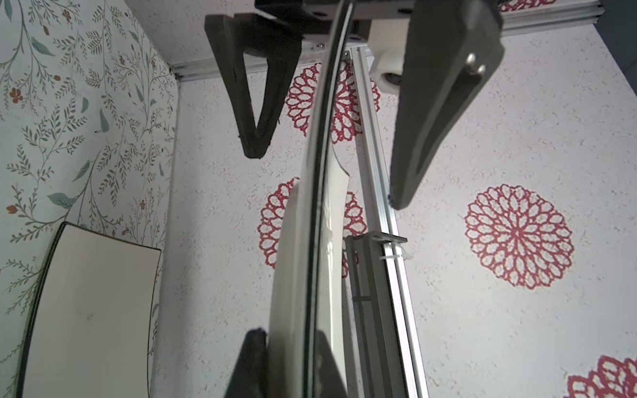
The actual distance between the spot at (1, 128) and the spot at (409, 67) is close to 37 cm.
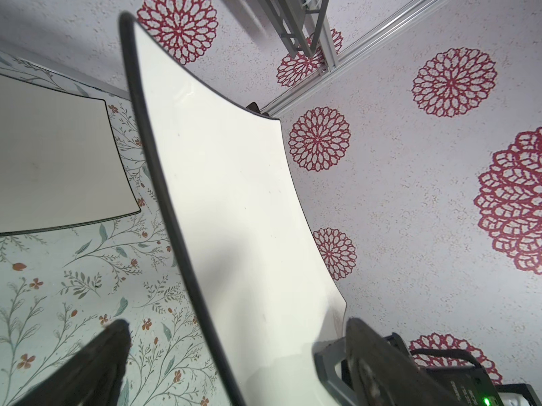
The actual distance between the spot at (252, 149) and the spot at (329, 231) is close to 71 cm.
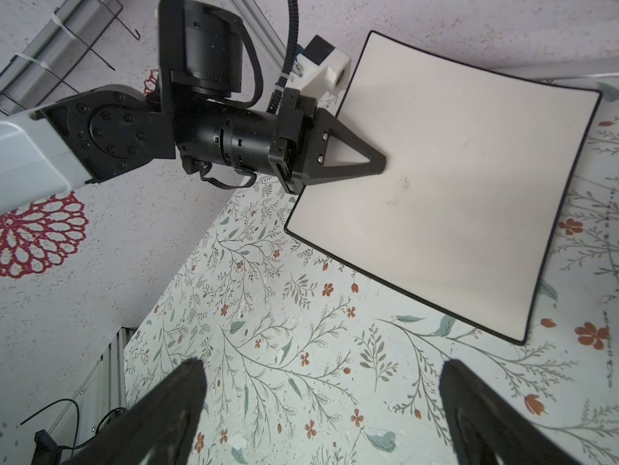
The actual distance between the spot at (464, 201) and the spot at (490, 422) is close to 20 cm.
